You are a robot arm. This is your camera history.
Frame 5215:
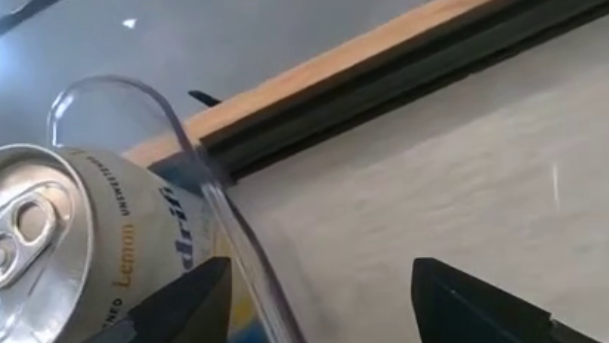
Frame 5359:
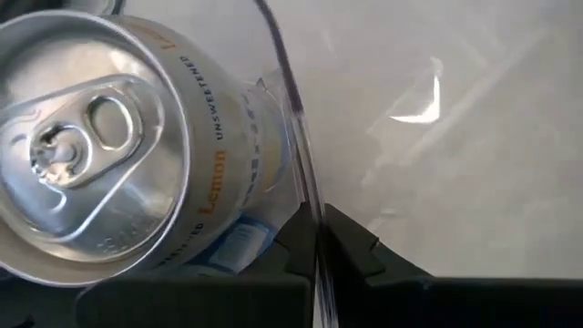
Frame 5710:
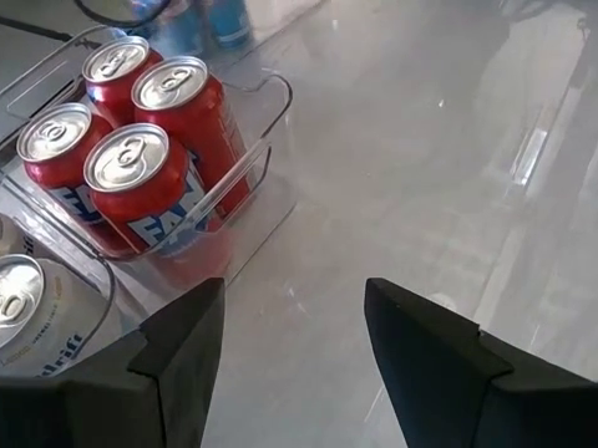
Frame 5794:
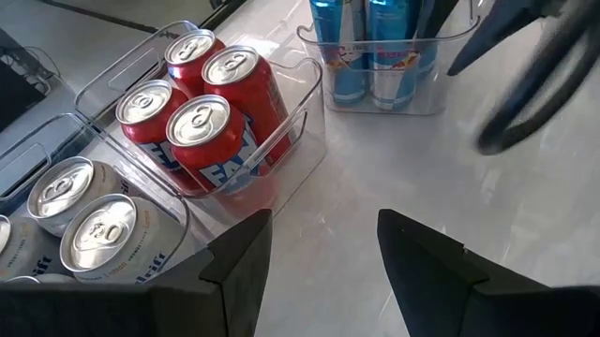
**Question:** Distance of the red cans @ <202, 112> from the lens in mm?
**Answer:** 244 millimeters

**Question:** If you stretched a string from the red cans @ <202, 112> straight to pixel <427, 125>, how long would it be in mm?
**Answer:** 243 millimeters

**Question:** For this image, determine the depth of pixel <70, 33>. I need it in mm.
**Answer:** 2981 millimeters

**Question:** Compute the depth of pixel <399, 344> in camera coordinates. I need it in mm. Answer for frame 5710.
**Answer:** 88 millimeters

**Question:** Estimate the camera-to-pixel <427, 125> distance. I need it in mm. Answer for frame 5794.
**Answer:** 341 millimeters

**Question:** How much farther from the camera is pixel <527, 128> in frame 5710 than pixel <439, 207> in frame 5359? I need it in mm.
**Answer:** 183 millimeters

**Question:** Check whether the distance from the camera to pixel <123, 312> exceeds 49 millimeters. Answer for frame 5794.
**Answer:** no

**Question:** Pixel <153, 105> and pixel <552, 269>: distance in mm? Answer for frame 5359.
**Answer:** 229 millimeters

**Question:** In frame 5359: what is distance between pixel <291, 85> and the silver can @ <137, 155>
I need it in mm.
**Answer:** 112 millimeters

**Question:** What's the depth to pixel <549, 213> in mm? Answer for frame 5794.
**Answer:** 262 millimeters

